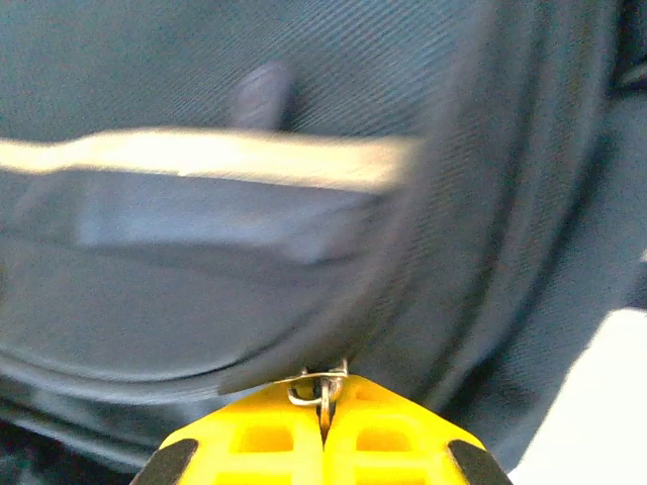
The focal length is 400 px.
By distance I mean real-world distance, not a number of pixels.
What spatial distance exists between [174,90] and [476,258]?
0.304 ft

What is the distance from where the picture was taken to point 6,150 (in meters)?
0.130

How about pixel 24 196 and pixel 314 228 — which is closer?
pixel 314 228

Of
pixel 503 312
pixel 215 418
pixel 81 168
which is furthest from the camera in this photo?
pixel 81 168

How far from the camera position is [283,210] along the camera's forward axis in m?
0.089

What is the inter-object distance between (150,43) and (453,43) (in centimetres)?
8.9

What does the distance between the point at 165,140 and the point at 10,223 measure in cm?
6.2

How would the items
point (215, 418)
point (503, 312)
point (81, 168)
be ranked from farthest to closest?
point (81, 168) → point (503, 312) → point (215, 418)

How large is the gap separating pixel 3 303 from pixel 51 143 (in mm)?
52

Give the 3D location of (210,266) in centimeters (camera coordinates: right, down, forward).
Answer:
(-2.6, 0.5, 9.4)

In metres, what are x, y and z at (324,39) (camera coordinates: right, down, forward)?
(0.000, -0.048, 0.092)

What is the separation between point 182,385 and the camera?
8.6 cm

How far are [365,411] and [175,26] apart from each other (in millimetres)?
115

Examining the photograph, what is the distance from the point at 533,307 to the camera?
90 mm

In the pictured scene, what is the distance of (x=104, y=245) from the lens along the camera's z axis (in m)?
0.106

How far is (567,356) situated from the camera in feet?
0.284

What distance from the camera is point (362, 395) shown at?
0.253ft

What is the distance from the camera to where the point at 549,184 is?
0.281ft

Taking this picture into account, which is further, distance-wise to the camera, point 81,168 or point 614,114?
point 81,168

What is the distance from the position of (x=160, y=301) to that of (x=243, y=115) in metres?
0.050

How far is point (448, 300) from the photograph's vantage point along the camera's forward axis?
0.293ft

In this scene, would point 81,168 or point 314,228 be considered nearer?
point 314,228

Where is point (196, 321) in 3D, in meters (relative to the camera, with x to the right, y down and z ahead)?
(-0.029, 0.017, 0.091)
